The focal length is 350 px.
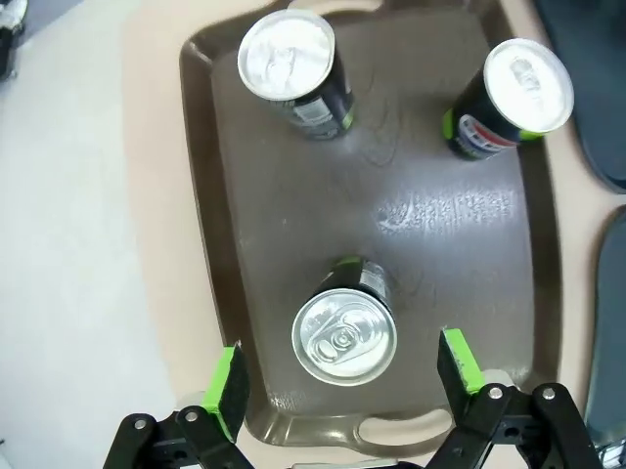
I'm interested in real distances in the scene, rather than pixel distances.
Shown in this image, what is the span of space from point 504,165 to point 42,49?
586 mm

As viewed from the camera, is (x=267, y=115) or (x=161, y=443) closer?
(x=161, y=443)

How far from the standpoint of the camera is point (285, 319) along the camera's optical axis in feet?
1.001

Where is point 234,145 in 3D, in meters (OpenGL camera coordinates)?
(-0.068, 0.083, -0.298)

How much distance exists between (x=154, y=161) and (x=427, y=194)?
0.831 ft

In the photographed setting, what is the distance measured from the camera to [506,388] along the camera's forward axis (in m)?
0.094

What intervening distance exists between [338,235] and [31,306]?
44.2 cm

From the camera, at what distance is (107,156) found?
12.90 inches

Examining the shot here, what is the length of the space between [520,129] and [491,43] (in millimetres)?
159

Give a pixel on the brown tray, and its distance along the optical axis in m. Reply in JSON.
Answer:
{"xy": [293, 225], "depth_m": 0.295}

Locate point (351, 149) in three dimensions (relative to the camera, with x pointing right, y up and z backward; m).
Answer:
(0.032, 0.073, -0.281)

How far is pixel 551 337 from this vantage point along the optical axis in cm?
24.8

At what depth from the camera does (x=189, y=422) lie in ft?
0.320

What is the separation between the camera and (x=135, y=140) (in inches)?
12.53

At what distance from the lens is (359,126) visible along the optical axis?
0.278m

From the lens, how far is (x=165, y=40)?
30.5 centimetres

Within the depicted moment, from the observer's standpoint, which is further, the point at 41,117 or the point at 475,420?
the point at 41,117
